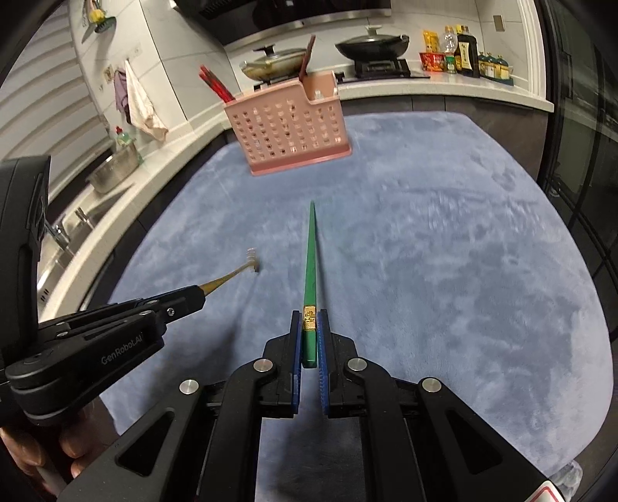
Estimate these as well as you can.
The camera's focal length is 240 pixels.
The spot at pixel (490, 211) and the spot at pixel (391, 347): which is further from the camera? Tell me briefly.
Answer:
It would be the spot at pixel (490, 211).
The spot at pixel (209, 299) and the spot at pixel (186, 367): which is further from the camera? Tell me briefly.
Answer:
It would be the spot at pixel (209, 299).
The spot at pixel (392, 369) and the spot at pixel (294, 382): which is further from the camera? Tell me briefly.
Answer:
It would be the spot at pixel (392, 369).
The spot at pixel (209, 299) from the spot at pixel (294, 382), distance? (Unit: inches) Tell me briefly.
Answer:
roughly 8.1 inches
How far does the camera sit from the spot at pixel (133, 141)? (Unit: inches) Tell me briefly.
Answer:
The camera is 25.8 inches from the spot at pixel (133, 141).
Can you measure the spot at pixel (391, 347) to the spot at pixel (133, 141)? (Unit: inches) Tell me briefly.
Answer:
It's about 40.9 inches.
